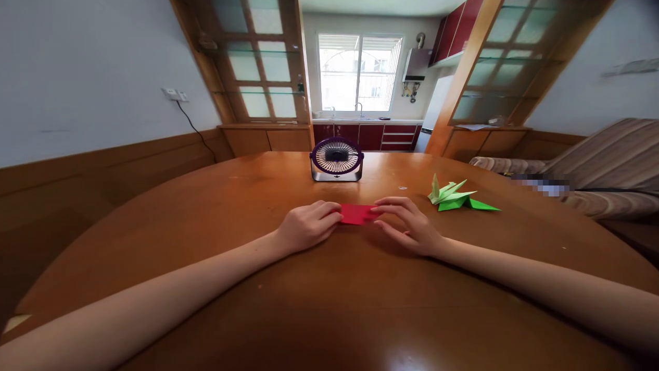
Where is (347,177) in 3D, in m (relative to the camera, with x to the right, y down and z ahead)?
(0.061, -0.036, 0.551)

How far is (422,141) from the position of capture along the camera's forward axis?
8.303ft

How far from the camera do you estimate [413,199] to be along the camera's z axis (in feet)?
1.391

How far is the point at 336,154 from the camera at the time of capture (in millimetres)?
510

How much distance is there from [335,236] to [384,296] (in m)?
0.137

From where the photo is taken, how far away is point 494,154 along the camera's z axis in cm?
178.9

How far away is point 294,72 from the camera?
1572mm

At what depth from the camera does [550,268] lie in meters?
0.183

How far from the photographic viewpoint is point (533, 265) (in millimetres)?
188

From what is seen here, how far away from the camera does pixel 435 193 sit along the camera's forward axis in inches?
15.43

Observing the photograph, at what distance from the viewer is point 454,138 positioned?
5.360ft

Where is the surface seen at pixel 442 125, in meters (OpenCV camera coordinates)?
(1.242, -0.878, 1.726)

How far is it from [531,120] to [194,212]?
2.878 meters

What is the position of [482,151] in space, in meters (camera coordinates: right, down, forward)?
(1.729, -0.513, 1.730)

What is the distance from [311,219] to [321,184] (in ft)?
0.959
